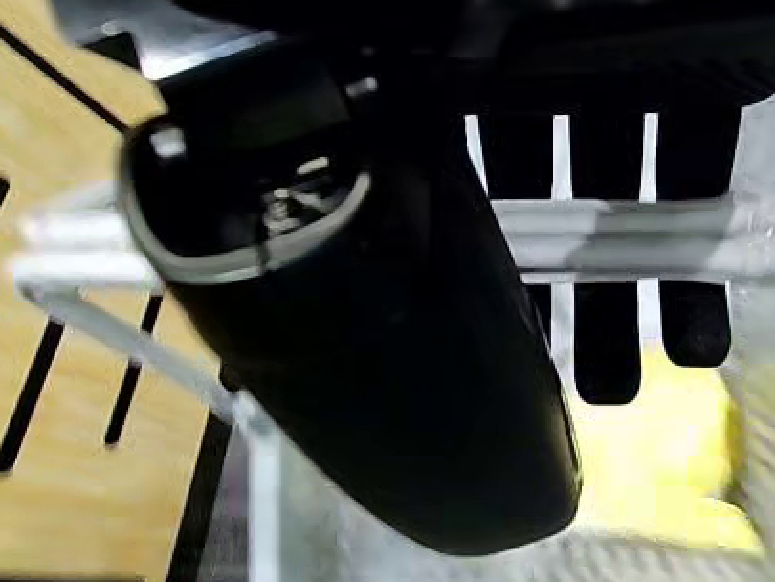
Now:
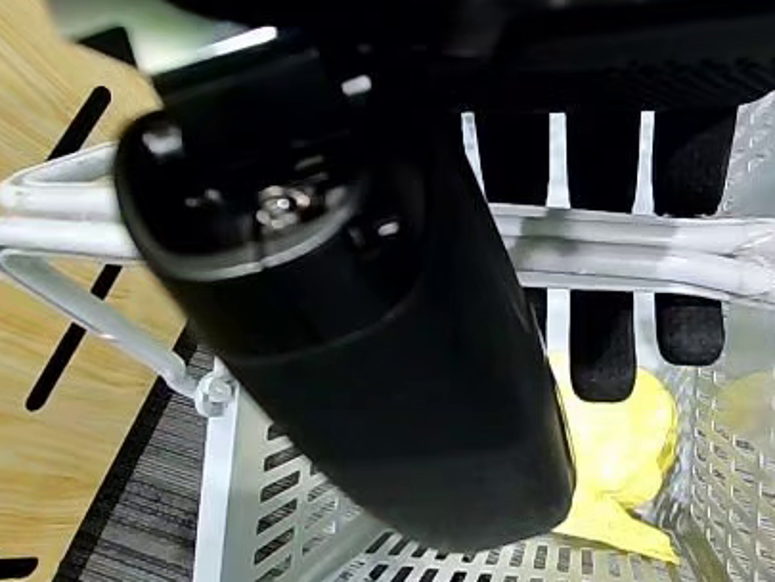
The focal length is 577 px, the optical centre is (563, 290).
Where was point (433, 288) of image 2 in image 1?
on the gripper
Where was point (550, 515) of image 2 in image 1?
on the gripper
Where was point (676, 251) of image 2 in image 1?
moved
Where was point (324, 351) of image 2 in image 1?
on the gripper
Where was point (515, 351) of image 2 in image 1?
on the gripper
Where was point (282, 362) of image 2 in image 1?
on the gripper
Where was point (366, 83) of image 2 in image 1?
on the gripper
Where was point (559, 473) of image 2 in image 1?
on the gripper
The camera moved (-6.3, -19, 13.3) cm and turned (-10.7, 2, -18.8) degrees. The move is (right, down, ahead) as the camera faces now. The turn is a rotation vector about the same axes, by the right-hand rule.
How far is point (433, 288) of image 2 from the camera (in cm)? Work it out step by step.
Match in image 1: it moves with the camera, so can't triangulate
Estimated depth ≈ 6.4 cm
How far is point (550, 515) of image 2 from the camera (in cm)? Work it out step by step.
Match in image 1: it moves with the camera, so can't triangulate
Estimated depth ≈ 11.3 cm
